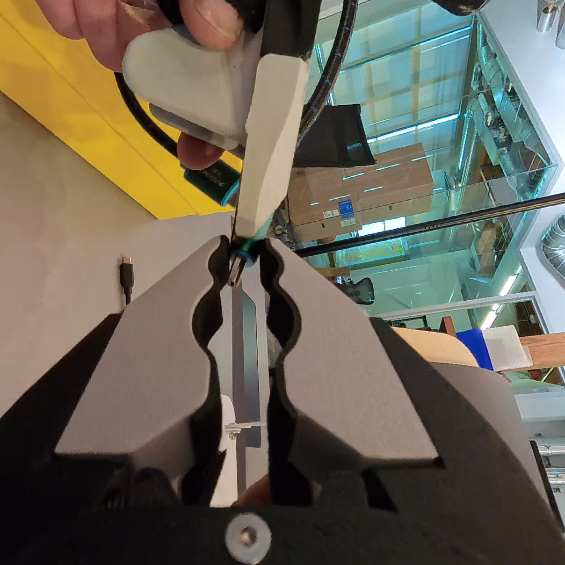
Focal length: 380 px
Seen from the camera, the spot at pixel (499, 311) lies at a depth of 451.7 cm.
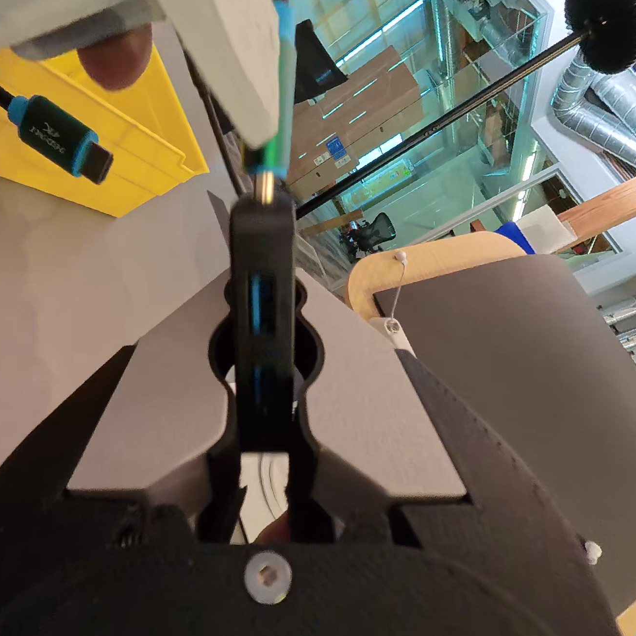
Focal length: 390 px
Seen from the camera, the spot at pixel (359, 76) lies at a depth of 375.6 cm.
